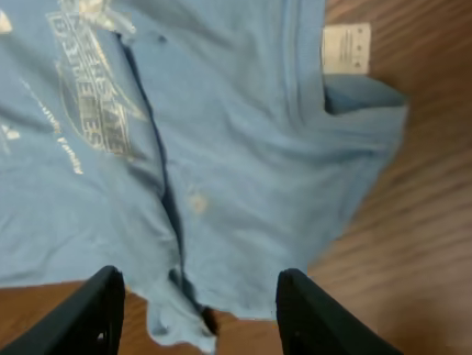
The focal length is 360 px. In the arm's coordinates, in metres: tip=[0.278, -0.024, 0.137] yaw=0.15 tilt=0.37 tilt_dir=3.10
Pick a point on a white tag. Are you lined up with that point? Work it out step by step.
White tag: pixel (347, 36)
Spot straight below the gripper: (283, 134)
Gap right in the image ≈ 0.029 m
Gap up in the image ≈ 0.059 m
Image right, in the arm's axes = (cos(yaw), sin(yaw)) = (cos(0.15), sin(0.15)) = (0.989, 0.149)
Image up, in the arm's axes = (-sin(yaw), cos(yaw)) = (-0.149, 0.989)
Move = gap right * image right + gap up * image up = 0.029 * (0.989, 0.149) + 0.059 * (-0.149, 0.989) = (0.020, 0.063) m
Target = tip + move = (0.278, -0.024) + (0.020, 0.063) = (0.298, 0.039) m
Distance to move = sqrt(0.020^2 + 0.063^2) = 0.066 m
Lined up (within 0.02 m)? 0.066 >= 0.02, so no
